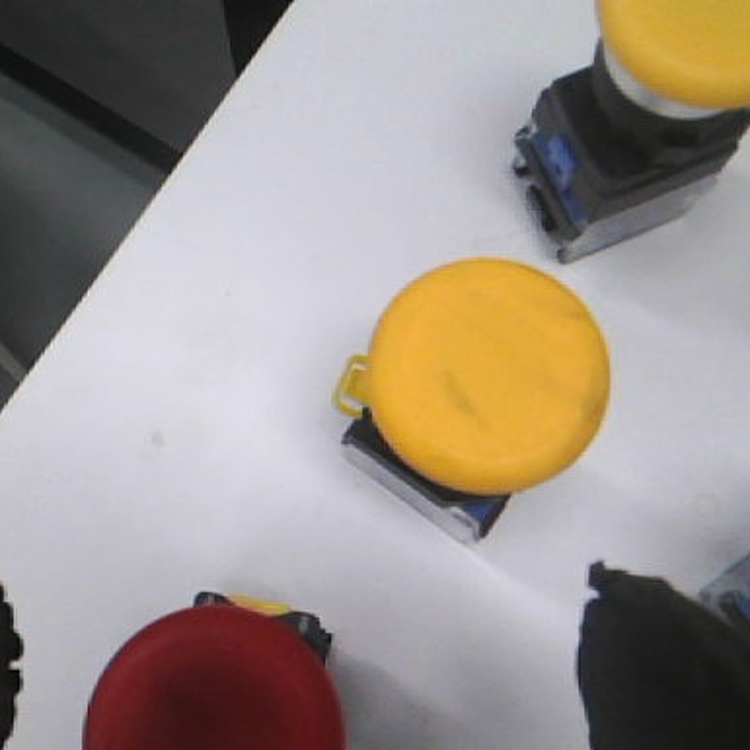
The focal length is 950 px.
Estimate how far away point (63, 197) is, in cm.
105.7
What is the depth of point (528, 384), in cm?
14.8
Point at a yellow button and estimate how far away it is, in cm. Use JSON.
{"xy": [704, 53], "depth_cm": 15.8}
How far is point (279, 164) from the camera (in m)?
0.239
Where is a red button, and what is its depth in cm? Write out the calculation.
Pixel: (213, 735)
Edge pixels: (84, 744), (343, 744)
Size in the image = 343 - 84 = 259 px
Physical size ≈ 3.8 cm
Depth = focal length × physical size / size in the image = 950 × 3.8 / 259 = 13.9 cm
